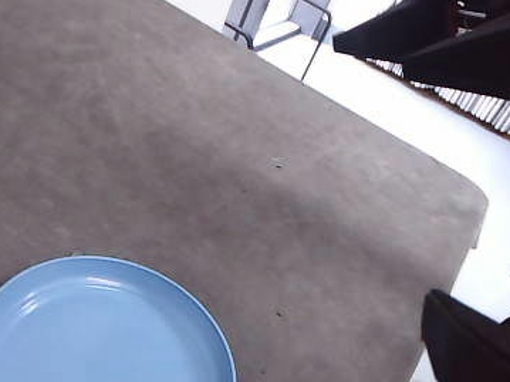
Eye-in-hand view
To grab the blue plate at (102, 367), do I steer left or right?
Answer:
left
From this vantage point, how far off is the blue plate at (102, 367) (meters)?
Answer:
0.494 m
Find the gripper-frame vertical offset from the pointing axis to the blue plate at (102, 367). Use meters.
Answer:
down by 0.253 m
